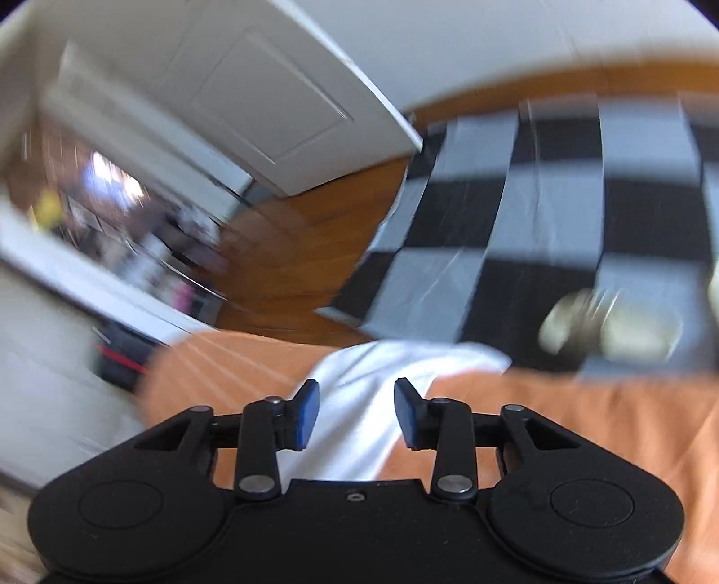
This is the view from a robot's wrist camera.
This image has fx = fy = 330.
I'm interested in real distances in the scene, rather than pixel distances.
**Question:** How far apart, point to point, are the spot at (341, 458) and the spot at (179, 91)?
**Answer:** About 1645mm.

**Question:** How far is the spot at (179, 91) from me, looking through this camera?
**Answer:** About 1128mm.

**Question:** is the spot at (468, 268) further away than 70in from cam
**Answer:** No.

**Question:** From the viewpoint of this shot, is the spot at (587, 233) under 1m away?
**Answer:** Yes.

